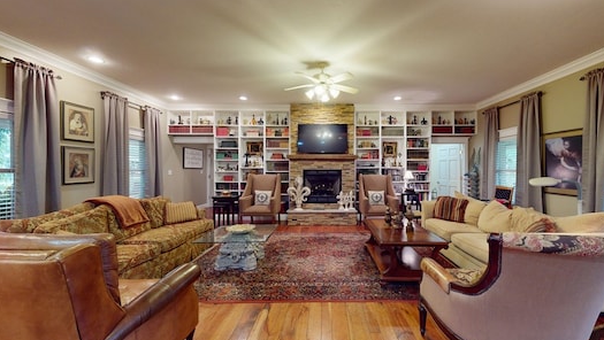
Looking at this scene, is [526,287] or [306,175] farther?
[306,175]

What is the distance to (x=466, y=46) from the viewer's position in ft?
10.4

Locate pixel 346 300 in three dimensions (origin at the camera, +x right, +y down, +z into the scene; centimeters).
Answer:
(44, 122, 256)

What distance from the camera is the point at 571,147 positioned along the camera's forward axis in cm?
371

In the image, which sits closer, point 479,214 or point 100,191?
point 479,214

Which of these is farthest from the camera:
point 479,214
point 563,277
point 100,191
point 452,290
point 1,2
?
point 100,191

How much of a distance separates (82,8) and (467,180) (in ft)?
24.2

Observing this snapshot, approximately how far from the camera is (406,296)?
2.60 m

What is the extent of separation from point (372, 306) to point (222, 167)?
572cm

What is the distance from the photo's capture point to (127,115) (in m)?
5.29

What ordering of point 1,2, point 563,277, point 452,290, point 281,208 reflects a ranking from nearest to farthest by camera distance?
point 563,277
point 452,290
point 1,2
point 281,208

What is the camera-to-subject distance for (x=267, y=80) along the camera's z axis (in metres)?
4.82

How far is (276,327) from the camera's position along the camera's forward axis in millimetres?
2190

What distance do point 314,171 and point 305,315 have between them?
4469mm

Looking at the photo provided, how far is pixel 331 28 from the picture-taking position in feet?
9.33

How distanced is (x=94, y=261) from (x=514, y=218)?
368 cm

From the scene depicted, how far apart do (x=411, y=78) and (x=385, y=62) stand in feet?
3.15

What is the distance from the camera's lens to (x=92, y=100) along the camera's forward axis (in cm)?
475

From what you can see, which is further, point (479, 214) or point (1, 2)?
point (479, 214)

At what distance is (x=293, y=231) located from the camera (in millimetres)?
5396

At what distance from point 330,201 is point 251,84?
3196 millimetres

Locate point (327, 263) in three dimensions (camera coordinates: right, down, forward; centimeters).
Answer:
(35, 120, 351)

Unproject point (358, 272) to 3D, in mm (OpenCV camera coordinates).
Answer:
(679, 1205, 3188)
